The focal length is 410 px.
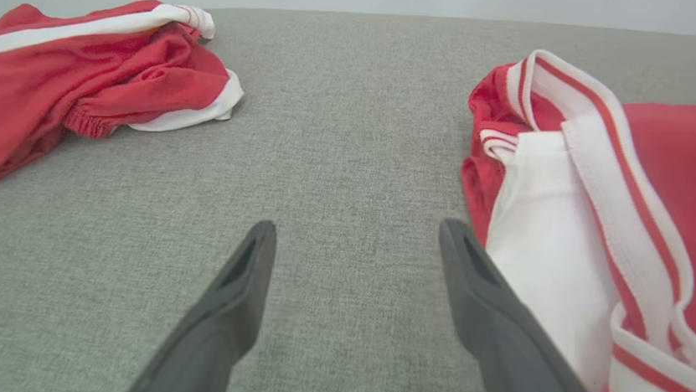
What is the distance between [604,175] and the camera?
0.143 meters

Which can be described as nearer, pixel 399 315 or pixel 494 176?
pixel 399 315

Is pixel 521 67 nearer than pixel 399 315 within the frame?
No

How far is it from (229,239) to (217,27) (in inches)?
10.20

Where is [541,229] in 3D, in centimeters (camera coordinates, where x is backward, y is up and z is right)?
(-14.7, -1.3, 7.1)

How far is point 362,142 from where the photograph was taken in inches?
8.89

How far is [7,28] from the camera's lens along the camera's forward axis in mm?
259

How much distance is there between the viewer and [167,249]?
0.183 meters

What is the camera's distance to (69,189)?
21.4cm

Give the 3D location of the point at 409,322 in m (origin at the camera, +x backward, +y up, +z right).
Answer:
(-0.155, -0.050, 0.024)

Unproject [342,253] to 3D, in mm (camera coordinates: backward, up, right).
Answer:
(-176, -25, -2)

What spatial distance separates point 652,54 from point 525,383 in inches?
13.98

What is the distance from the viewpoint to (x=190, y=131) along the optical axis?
0.242 meters

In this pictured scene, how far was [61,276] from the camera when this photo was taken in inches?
6.91

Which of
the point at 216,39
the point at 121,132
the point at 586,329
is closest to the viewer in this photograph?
the point at 586,329

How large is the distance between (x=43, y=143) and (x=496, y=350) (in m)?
0.265

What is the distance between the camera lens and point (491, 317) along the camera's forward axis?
0.253 feet

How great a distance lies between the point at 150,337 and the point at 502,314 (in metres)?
0.137

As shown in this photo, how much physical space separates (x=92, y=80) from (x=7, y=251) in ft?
0.322

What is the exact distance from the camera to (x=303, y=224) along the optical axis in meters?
0.188

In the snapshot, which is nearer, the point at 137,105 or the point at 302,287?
the point at 302,287

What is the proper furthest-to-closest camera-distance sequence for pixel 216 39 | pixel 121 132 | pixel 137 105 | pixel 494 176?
1. pixel 216 39
2. pixel 121 132
3. pixel 137 105
4. pixel 494 176

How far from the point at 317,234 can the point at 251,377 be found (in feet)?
0.220
